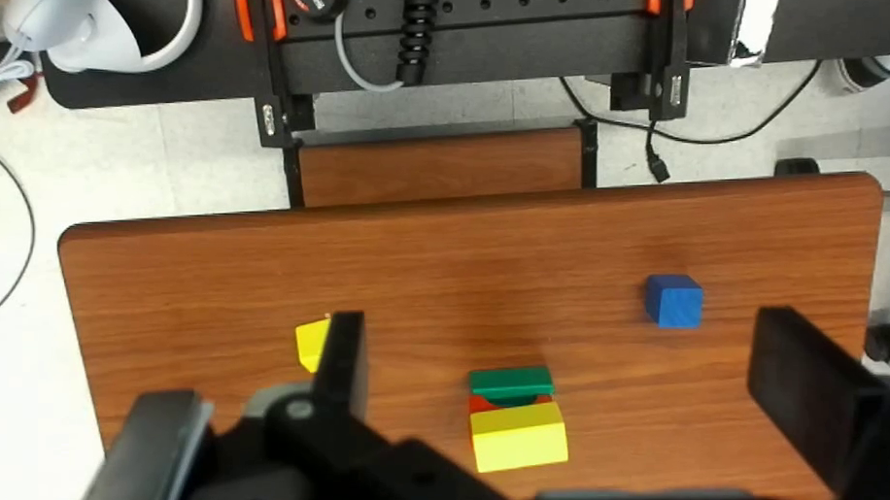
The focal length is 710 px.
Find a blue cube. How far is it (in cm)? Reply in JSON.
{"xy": [672, 292], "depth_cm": 49.8}
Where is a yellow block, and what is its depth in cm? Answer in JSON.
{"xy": [517, 433], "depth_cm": 48.1}
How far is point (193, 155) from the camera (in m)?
1.253
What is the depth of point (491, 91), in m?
1.226
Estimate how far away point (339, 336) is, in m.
0.138
